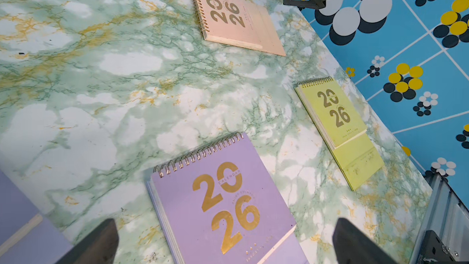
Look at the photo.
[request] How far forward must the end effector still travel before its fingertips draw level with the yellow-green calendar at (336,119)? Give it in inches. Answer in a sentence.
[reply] Along the tool axis, the yellow-green calendar at (336,119) sits beyond the tool tip by 14 in.
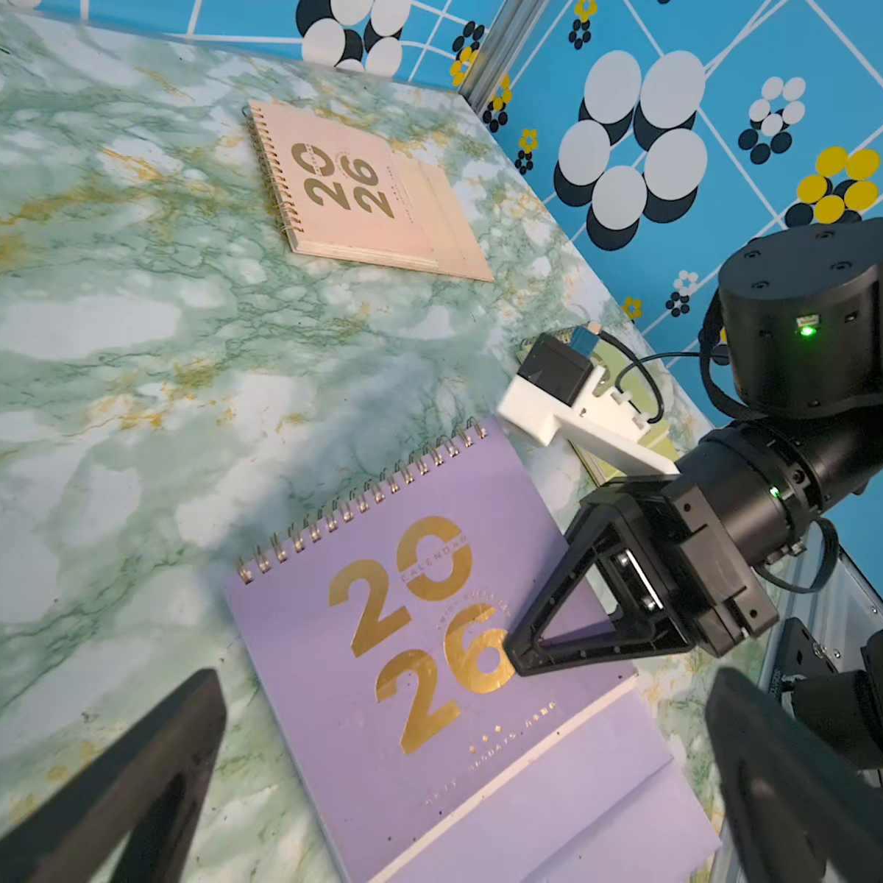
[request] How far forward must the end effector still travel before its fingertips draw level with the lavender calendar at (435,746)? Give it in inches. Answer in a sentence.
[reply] Along the tool axis, the lavender calendar at (435,746) sits beyond the tool tip by 3 in.
